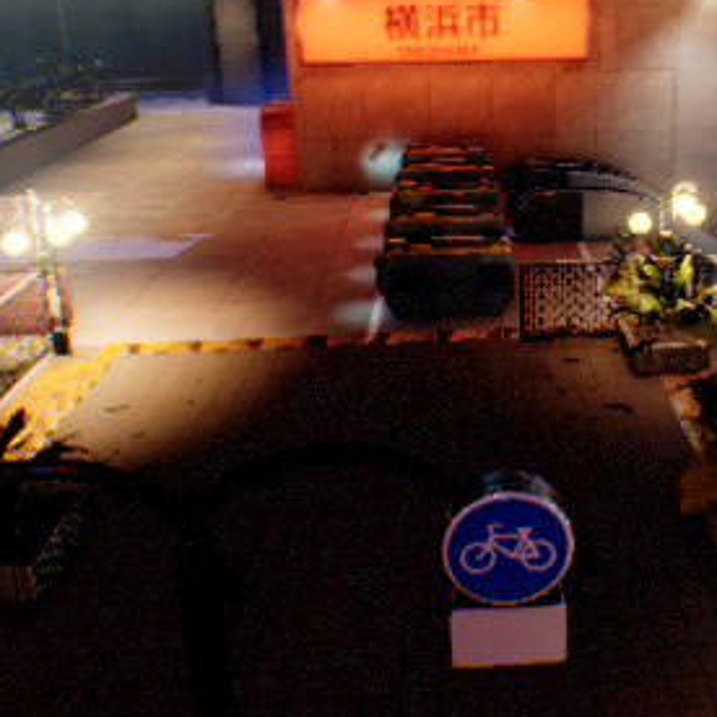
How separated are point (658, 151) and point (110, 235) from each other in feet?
41.4

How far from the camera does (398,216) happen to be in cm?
1441

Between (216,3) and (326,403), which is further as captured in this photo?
(216,3)

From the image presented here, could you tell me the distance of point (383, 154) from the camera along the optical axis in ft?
65.1

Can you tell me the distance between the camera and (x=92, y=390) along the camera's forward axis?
472 inches

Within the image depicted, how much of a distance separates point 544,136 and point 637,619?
14.3 m

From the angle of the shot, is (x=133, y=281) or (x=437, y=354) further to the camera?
(x=133, y=281)

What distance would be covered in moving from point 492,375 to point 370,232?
6815mm

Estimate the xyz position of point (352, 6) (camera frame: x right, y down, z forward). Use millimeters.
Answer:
(-192, -8024, 18175)

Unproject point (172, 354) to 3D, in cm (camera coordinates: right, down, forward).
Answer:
(-254, -18, 1279)

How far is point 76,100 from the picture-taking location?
30.6m

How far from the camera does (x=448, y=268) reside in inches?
501

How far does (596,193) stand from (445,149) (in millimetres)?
4869

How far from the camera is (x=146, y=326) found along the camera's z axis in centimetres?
1381

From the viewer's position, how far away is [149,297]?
14900 millimetres

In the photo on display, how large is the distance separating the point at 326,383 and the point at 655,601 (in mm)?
5426

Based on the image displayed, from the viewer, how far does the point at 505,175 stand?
1957cm

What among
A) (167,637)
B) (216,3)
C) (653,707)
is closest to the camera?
(653,707)

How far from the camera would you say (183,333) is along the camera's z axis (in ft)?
44.0

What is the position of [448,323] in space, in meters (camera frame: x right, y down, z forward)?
(1.42, -0.58, 12.91)

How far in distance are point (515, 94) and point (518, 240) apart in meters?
4.81

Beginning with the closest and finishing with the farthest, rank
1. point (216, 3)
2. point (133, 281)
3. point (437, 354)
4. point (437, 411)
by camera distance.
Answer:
1. point (437, 411)
2. point (437, 354)
3. point (133, 281)
4. point (216, 3)
